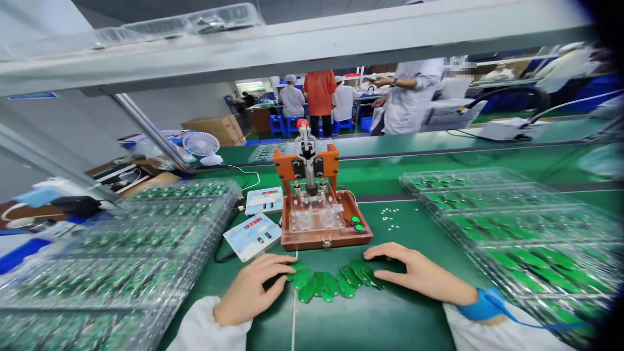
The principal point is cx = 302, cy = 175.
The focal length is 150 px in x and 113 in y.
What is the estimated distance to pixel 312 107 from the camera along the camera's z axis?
104.75 inches

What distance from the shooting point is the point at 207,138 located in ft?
2.556

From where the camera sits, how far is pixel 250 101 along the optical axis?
7.190 m

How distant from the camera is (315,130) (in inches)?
133.39

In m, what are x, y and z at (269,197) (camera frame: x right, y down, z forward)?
(-0.109, 0.097, 0.500)

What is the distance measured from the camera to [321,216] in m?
0.358

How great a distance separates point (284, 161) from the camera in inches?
11.19

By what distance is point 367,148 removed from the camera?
6.319ft

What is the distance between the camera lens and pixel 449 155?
47.09 inches

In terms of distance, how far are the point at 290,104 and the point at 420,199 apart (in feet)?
11.318

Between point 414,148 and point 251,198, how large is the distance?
4.945 ft

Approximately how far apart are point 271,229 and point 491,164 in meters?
1.494

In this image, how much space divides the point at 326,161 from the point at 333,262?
291 millimetres

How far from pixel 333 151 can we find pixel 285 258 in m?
0.303

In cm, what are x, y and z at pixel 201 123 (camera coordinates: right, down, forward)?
(-118.9, -81.0, 177.8)

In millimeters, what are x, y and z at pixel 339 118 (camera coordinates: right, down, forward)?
(757, -1580, 3171)

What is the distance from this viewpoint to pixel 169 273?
28.5cm

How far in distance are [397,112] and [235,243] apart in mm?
1659
